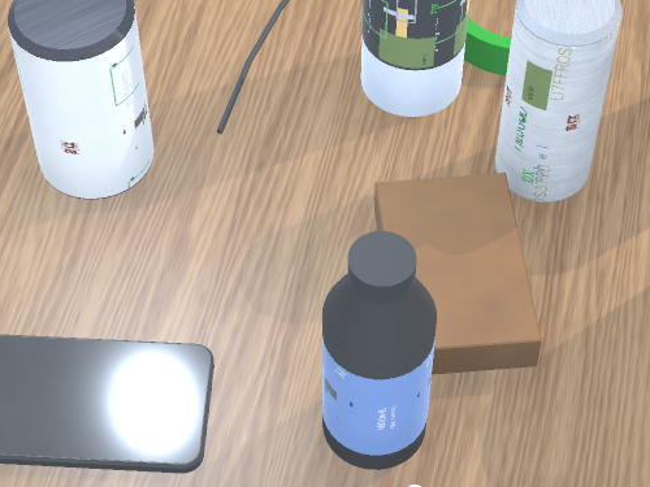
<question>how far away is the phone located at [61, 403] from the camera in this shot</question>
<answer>~799 mm</answer>
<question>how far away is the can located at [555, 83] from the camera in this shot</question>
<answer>~803 mm</answer>
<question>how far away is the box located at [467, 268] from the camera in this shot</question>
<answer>~828 mm</answer>
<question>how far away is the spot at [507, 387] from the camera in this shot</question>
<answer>~814 mm</answer>
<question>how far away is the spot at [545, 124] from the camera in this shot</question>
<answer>~829 mm</answer>
